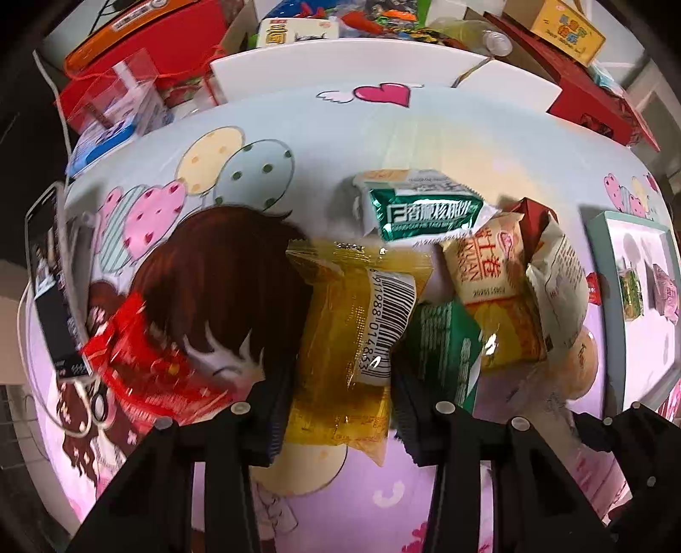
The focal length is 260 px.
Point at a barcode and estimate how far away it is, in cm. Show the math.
Position in the image: (389, 319)
Opposite edges: (379, 385), (393, 272)
Size in pixels = √((393 - 379)² + (385 - 272)²) = 114 px
True size ≈ 4.5 cm
Depth = focal length · true size / size in pixels = 260 · 4.5 / 114 = 10.3 cm
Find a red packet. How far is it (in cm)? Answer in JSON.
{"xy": [145, 366], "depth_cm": 10.6}
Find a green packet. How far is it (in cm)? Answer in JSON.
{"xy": [447, 349], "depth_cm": 10.2}
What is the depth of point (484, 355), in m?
0.12
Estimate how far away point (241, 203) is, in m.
0.15
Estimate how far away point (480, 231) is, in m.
0.12
